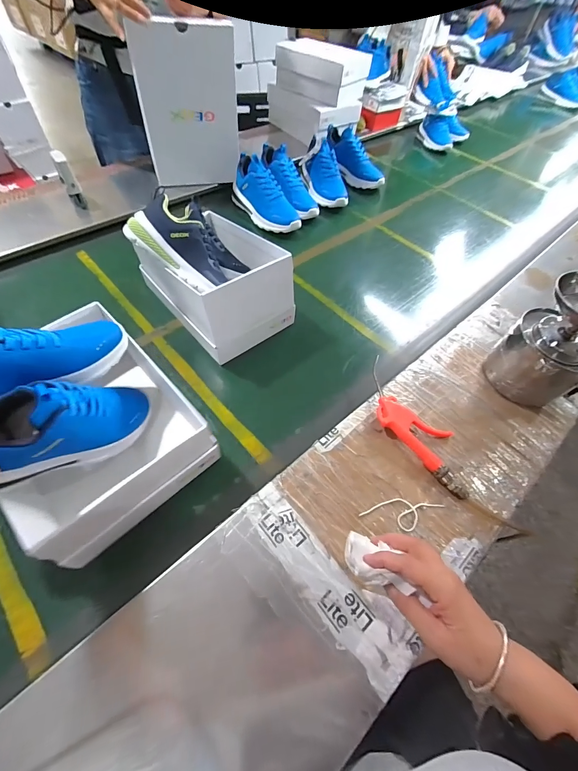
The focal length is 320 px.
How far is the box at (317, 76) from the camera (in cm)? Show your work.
Edges: (275, 62), (365, 84)
Actual size: about 31.2 cm
Size in the image = sqrt((365 - 275)^2 + (84 - 62)^2) = 93 px
Depth = focal length * actual size / size in the image = 320 * 31.2 / 93 = 107.4 cm
